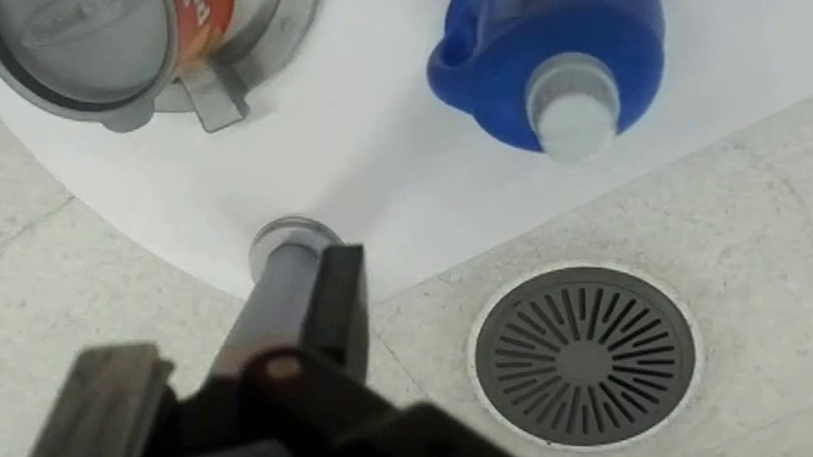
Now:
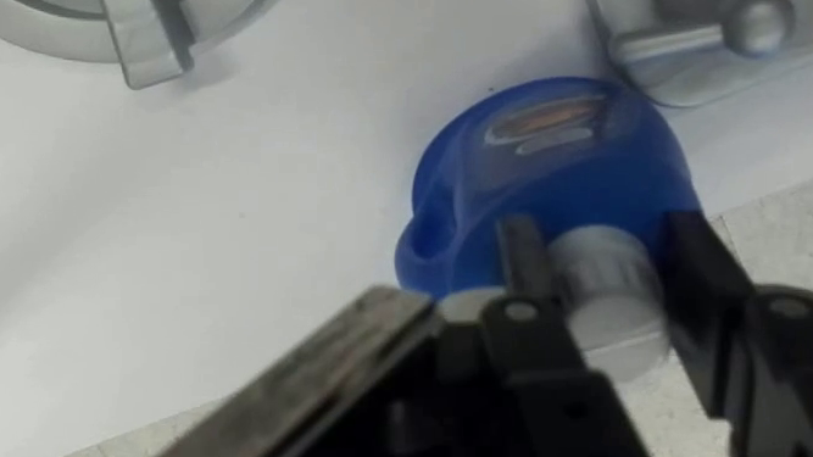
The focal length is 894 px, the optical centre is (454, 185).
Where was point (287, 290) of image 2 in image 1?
[706, 74]
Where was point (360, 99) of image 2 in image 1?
out of view
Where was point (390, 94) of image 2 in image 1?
out of view
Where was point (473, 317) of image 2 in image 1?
on the gripper
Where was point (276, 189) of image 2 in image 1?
out of view
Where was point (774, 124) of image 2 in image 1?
out of view
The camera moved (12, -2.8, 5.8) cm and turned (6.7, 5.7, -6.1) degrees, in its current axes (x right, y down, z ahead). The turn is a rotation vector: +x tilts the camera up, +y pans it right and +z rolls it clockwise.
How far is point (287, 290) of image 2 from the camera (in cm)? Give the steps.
In image 1: (706, 74)
Lens distortion: small
Corrected for the turn = (706, 74) rotated by (-6.7, -5.7, 6.1) degrees = (616, 202)
Shift in x = 616 - 287 = 329 px
Pixels from centre = 616 - 454 = 162 px
Depth = (focal length * move right - pixels from centre * move ahead) / shift = (894 * 12 - 162 * 5.8) / 329 = (10728 - 939.6) / 329 = 9788.4 / 329 = 29.8 cm
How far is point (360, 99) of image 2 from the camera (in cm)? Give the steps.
In image 1: out of view, so can't triangulate
Depth ~ 27.5 cm
